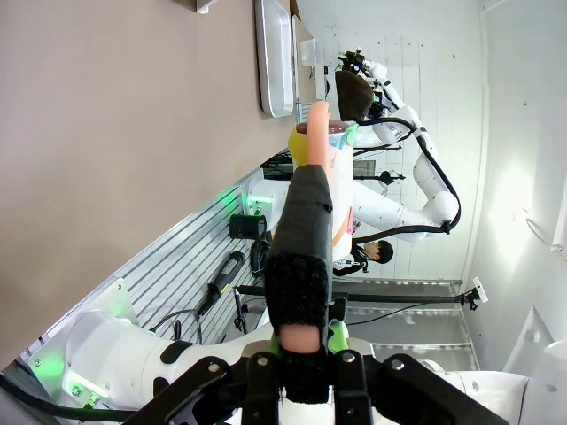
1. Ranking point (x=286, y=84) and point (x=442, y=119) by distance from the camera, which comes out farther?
point (x=442, y=119)
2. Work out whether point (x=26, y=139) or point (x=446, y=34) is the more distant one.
point (x=446, y=34)
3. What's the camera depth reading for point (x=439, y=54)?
11ft
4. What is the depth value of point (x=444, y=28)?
10ft
